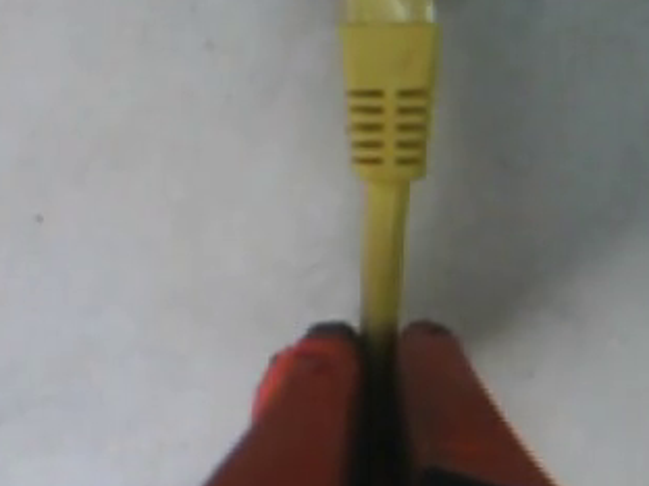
The range from the camera to the spot at x=167, y=104 is 142 mm.
The z-distance from the camera to the spot at x=82, y=447 is 150 mm.
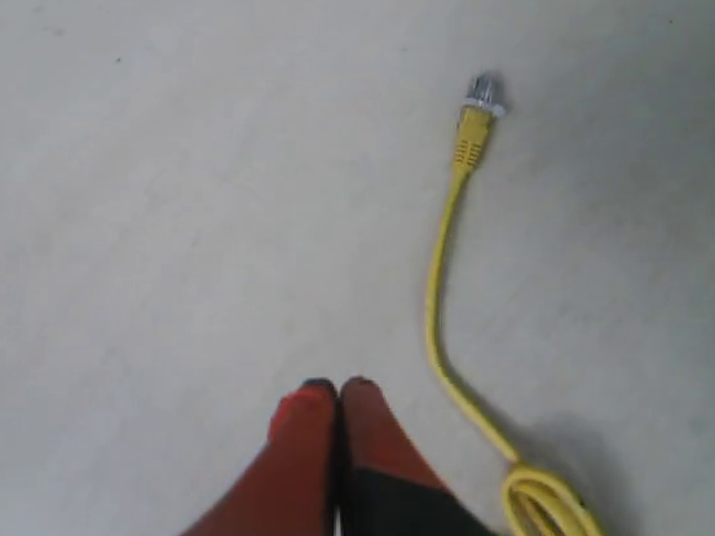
The range from the camera to the spot at x=105, y=535 is 229 mm.
The z-distance from the camera to the spot at x=225, y=193 is 256 mm.
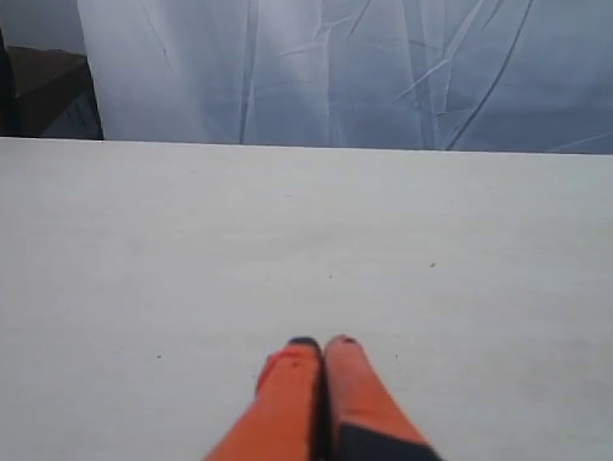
The range from the camera to the spot at x=468, y=162 is 671 mm.
The z-distance from the camera to the spot at x=287, y=133 is 843 mm.
